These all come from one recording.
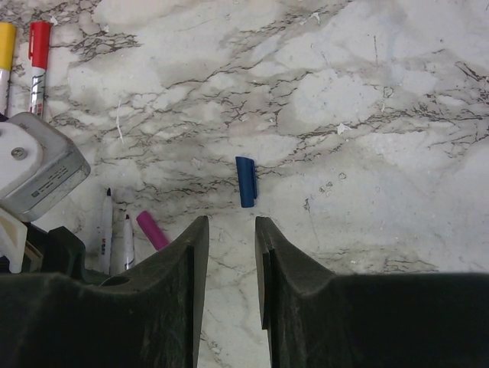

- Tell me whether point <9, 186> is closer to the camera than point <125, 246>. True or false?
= true
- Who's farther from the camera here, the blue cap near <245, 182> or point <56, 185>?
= blue cap near <245, 182>
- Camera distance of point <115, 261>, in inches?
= 11.0
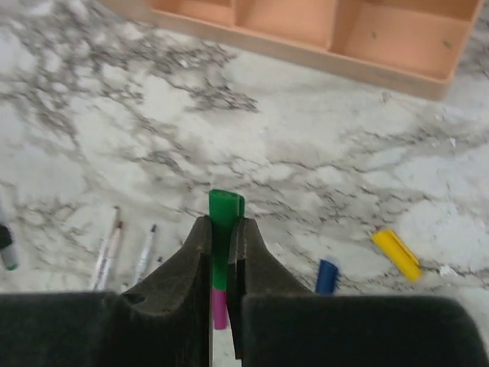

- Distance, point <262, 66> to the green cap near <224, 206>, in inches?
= 8.6
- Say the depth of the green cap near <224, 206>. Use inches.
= 5.5
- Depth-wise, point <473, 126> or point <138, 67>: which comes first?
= point <473, 126>
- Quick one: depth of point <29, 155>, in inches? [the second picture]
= 16.7
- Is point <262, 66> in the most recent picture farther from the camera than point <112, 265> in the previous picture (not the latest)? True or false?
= true
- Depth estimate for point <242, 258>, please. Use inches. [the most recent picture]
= 3.9
